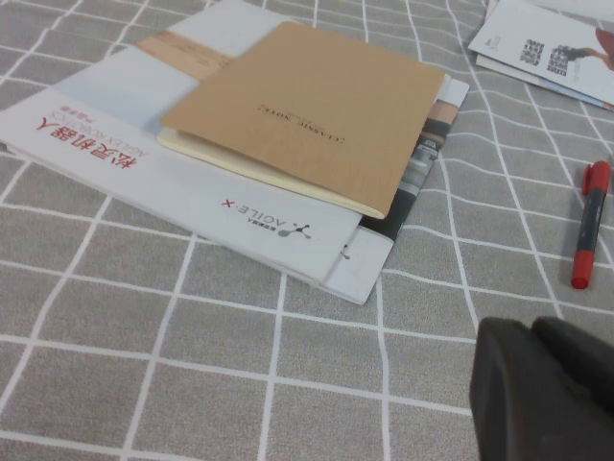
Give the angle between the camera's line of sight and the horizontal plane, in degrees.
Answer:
41°
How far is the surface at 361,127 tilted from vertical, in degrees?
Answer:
88°
